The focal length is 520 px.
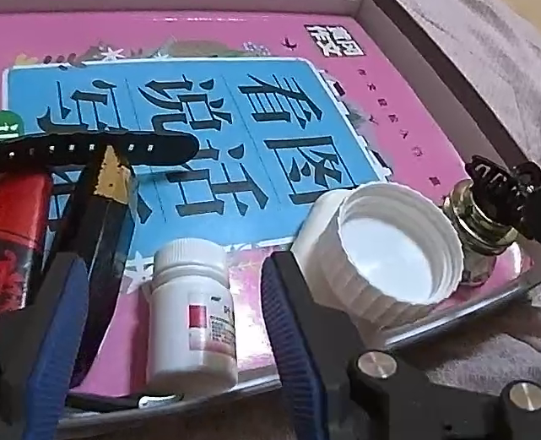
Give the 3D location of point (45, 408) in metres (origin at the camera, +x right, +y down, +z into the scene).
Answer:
(-0.036, 0.033, 0.077)

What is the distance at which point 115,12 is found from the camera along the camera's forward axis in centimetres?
26.3

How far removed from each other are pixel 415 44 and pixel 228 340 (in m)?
0.228

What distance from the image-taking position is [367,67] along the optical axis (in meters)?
0.302

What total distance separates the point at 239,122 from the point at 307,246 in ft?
0.267

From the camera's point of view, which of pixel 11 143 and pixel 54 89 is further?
pixel 54 89

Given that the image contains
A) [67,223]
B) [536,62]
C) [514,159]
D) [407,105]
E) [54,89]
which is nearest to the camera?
[67,223]

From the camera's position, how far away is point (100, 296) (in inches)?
5.91

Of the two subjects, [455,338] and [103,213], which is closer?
[103,213]

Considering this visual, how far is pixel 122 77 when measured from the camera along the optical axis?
23.5cm

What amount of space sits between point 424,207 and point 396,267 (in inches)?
1.02

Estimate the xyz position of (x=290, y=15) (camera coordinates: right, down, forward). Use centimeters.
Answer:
(1.6, -12.8, 31.2)

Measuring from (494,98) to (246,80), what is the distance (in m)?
0.195

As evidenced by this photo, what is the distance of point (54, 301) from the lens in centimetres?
9.2

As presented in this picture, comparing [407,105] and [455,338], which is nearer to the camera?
[455,338]

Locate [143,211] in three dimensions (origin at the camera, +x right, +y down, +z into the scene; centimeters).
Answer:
(-4.8, -0.3, 19.4)

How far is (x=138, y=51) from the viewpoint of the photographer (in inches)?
9.80

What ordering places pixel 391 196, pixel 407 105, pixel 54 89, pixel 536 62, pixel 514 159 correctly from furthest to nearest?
pixel 536 62, pixel 407 105, pixel 514 159, pixel 54 89, pixel 391 196

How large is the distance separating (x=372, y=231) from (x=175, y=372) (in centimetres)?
8.9

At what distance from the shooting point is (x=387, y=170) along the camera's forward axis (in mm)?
251

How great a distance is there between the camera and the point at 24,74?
216mm

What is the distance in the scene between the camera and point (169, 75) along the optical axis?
0.801ft
